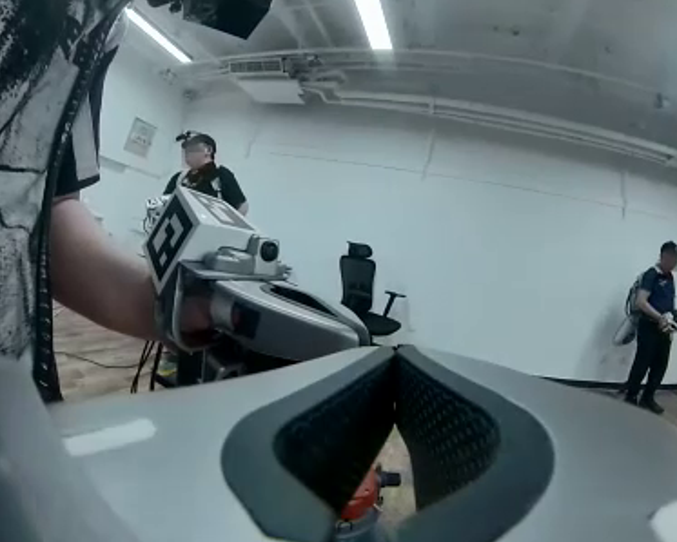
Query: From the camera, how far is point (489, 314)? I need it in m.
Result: Point (489, 314) sits about 2.469 meters away.
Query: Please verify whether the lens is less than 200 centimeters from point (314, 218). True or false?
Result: false
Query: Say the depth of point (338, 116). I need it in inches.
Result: It's roughly 122.0 inches from the lens.
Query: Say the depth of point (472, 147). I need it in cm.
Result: I'd estimate 250.1 centimeters.
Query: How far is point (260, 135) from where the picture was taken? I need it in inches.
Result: Roughly 138.5 inches from the viewpoint.
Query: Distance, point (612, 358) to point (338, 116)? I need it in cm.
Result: Looks like 420.6 centimeters.
